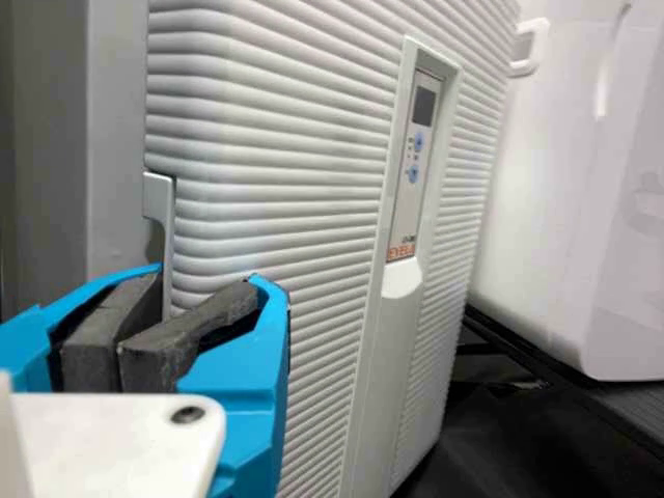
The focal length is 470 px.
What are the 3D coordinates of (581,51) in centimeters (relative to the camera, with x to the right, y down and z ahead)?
(19.0, -14.6, 35.2)

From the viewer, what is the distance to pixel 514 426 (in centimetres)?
53.6

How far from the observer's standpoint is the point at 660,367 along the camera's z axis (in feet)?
1.237

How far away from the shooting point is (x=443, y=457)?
461mm

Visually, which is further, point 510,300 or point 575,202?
point 510,300

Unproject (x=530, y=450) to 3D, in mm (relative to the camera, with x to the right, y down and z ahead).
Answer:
(214, 218, 497)

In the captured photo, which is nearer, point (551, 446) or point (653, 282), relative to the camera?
point (653, 282)

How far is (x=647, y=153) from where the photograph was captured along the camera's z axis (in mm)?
317

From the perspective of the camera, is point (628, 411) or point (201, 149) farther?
point (628, 411)

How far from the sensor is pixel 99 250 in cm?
21.3

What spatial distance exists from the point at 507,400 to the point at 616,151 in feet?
1.268

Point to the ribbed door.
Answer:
(291, 136)

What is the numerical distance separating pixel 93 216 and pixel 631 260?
0.348m

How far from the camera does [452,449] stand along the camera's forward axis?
0.472 meters

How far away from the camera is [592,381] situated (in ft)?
1.238

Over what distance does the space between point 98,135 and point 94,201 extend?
0.029 metres

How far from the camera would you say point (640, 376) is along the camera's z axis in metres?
0.372

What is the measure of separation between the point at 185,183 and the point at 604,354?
34.1 centimetres
